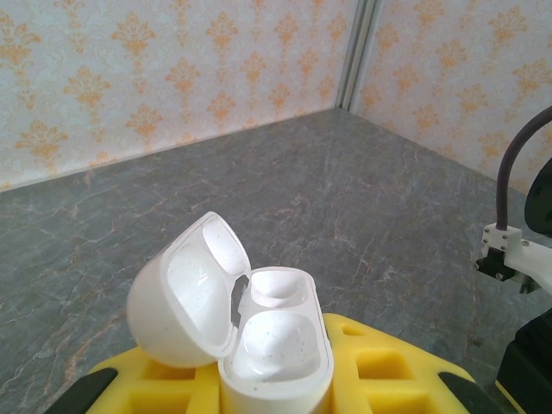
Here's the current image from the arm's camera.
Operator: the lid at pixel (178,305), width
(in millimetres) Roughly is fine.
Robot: 23 mm
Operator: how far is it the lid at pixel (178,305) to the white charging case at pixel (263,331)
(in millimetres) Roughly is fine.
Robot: 19 mm
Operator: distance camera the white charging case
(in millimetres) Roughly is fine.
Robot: 68 mm
